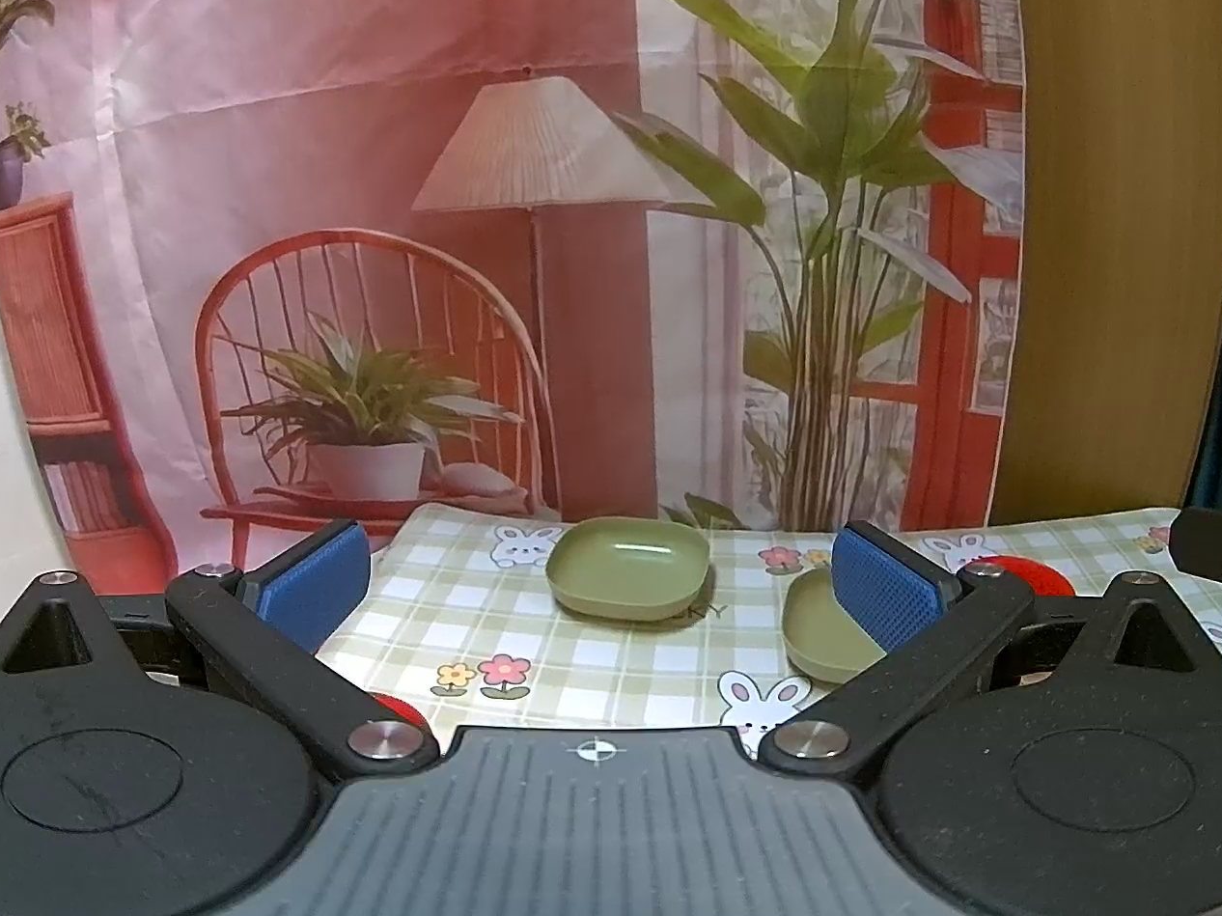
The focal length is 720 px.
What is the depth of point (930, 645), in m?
0.075
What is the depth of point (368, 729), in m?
0.061
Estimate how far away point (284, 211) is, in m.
0.675
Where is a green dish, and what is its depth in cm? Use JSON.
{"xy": [608, 569], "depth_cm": 67.5}
